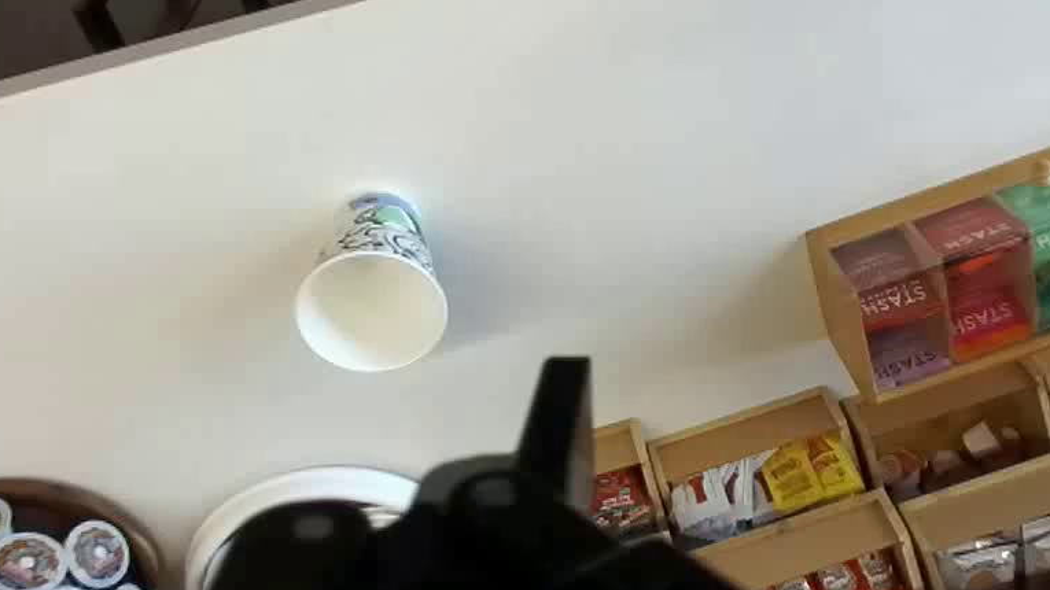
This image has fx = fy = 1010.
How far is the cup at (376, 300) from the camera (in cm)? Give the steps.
Actual span: about 10.1 cm
Edge pixels: (340, 365), (419, 225)
Span in pixels = sqrt((419 - 340)^2 + (365 - 225)^2) = 161 px
Distance from the camera = focal length * actual span / span in pixels = 1010 * 10.1 / 161 = 63.4 cm
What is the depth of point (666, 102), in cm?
70.1
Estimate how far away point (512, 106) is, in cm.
68.0
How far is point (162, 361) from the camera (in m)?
0.732
